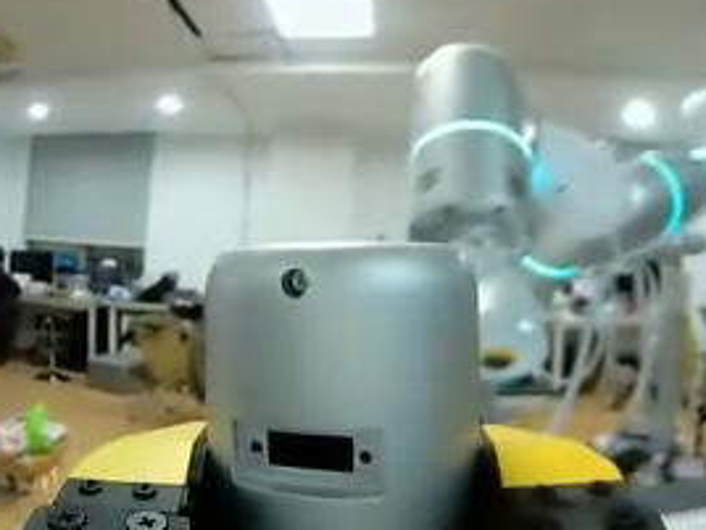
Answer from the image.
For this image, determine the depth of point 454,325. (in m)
0.09 m.
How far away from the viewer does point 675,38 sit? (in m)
3.05 m.
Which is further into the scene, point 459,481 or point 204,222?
Point 204,222.
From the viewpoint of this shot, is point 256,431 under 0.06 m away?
No.
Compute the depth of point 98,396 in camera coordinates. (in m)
4.06 m.
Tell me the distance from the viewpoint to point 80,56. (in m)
3.61 m.
